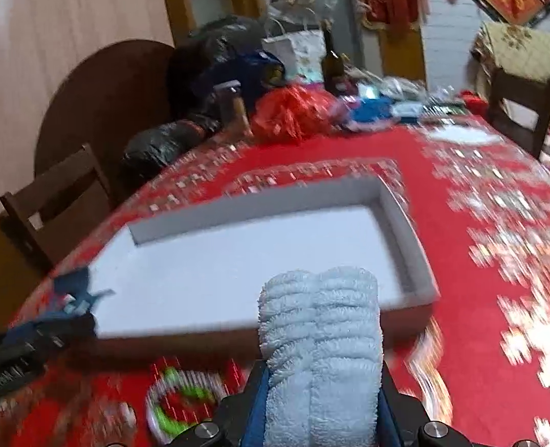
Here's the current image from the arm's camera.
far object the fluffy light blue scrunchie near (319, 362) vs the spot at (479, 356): The spot at (479, 356).
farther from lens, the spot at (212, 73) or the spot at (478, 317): The spot at (212, 73).
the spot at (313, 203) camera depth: 14.6 inches.
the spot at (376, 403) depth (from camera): 3.3 inches.
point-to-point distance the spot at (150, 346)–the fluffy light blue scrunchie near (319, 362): 6.4 inches.
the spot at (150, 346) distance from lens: 8.3 inches.
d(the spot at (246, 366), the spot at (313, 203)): 8.7 inches.
